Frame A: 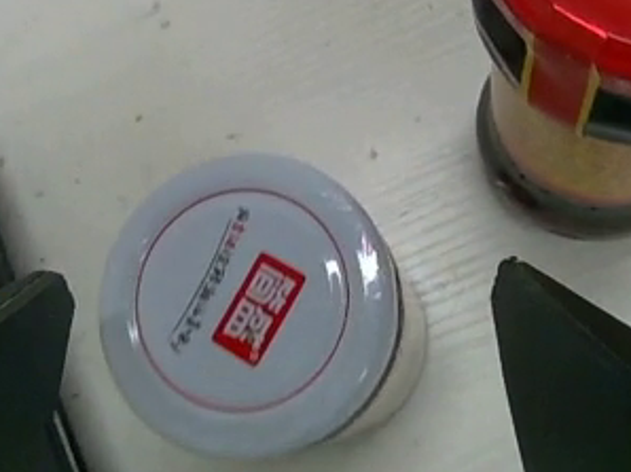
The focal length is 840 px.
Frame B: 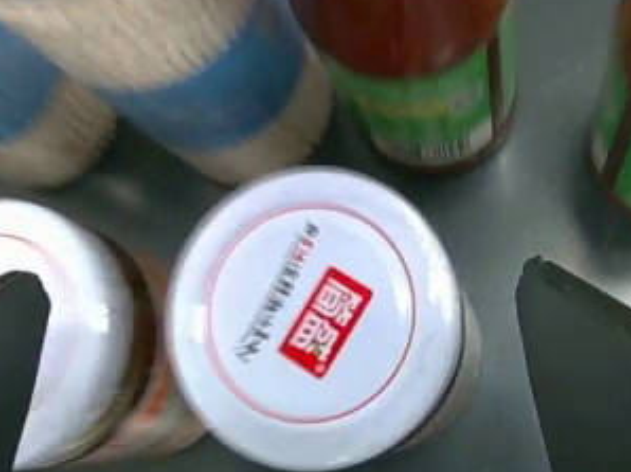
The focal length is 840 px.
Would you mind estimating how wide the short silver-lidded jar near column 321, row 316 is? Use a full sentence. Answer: Measured across, the short silver-lidded jar near column 321, row 316 comes to 6.1 cm.
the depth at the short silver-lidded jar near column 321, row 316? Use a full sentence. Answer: The distance between the lens and the short silver-lidded jar near column 321, row 316 is 17.0 cm.
